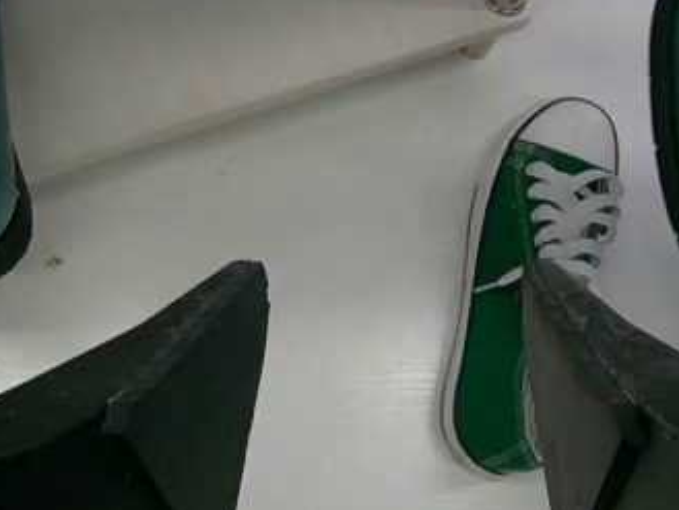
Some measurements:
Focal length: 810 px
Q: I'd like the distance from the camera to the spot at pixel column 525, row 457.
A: 43.5 centimetres
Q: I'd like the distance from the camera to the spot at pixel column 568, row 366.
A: 10.7 centimetres
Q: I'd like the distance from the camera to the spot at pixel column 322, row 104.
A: 54.7 centimetres
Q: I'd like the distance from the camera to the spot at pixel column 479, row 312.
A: 49.5 centimetres
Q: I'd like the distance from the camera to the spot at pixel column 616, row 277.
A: 55.0 centimetres
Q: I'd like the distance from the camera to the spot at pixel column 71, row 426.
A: 7.8 centimetres
